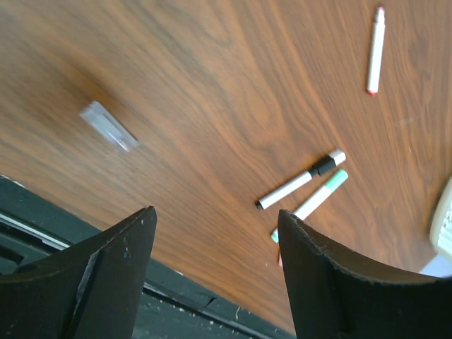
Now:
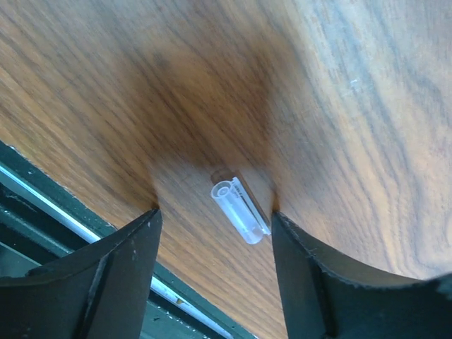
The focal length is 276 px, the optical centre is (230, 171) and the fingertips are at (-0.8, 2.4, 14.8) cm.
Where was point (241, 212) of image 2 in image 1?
[107, 126]
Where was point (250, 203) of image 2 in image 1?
[113, 121]
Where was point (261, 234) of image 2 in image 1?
[130, 144]
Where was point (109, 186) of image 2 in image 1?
out of view
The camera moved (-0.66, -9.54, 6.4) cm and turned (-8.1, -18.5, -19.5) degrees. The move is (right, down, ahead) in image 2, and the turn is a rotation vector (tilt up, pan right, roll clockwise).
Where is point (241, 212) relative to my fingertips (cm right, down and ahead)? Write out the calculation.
Same point in image 1: (107, 126)
Lens distortion: small
Corrected for the turn = (107, 126) rotated by (8.1, 18.5, 19.5) degrees = (226, 67)
Disparity in y = 67 - 212 = -145 px
Pixels from centre = 67 - 171 = -104 px
Depth = (focal length × move down - pixels from centre × move ahead) / disparity = (276 × (-9.54) - (-104) × 6.4) / (-145) = (-2633.04 - (-665.6)) / (-145) = -1967.44 / (-145) = 13.6 cm
Right of the camera = (x - centre x) × depth / focal length = (241 - 230) × 13.6 / 276 = 0.5 cm
Down from the camera = (y - centre y) × depth / focal length = (212 - 171) × 13.6 / 276 = 2.0 cm
From the fingertips = (right, down, depth) - fingertips = (0.5, 2.0, 13.6) - (-0.8, 2.4, 14.8) = (1.3, -0.4, -1.2) cm
Would closing now pinch that exact spot? maybe
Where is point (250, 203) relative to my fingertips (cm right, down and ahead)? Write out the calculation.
Same point in image 1: (113, 121)
Lens distortion: small
Corrected for the turn = (113, 121) rotated by (8.1, 18.5, 19.5) degrees = (233, 64)
Disparity in y = 64 - 203 = -139 px
Pixels from centre = 64 - 171 = -107 px
Depth = (focal length × move down - pixels from centre × move ahead) / disparity = (276 × (-9.54) - (-107) × 6.4) / (-139) = (-2633.04 - (-684.8)) / (-139) = -1948.24 / (-139) = 14.0 cm
Right of the camera = (x - centre x) × depth / focal length = (250 - 230) × 14.0 / 276 = 1.0 cm
Down from the camera = (y - centre y) × depth / focal length = (203 - 171) × 14.0 / 276 = 1.6 cm
From the fingertips = (right, down, depth) - fingertips = (1.0, 1.6, 14.0) - (-0.8, 2.4, 14.8) = (1.8, -0.8, -0.8) cm
Would closing now pinch that exact spot? maybe
